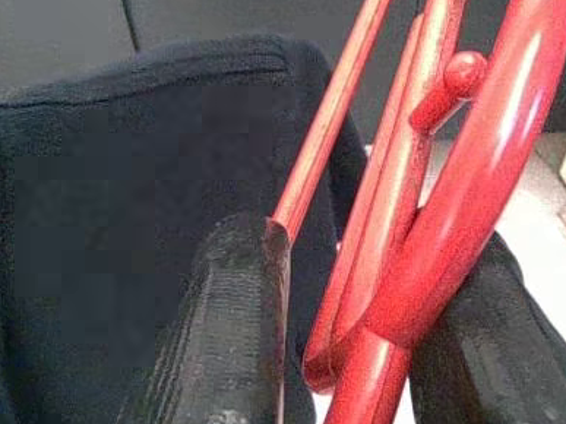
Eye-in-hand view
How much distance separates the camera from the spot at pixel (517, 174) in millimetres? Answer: 61
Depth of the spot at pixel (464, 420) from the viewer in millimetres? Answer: 62
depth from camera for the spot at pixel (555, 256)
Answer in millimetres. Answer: 1006
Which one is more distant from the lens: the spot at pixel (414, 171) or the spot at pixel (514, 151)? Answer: spot at pixel (414, 171)
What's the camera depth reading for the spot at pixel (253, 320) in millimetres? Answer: 67
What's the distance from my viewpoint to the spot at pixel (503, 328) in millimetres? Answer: 63
